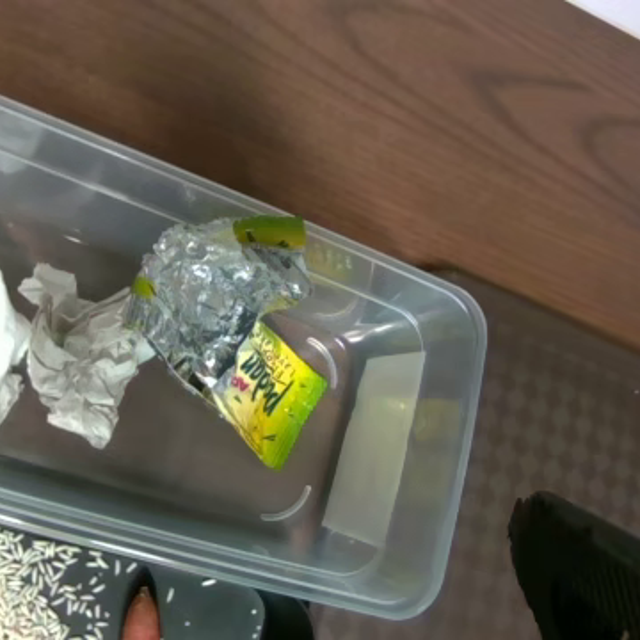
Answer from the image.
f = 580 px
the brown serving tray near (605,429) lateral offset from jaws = right by 24 cm
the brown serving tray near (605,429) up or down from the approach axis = down
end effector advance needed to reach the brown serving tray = 23 cm
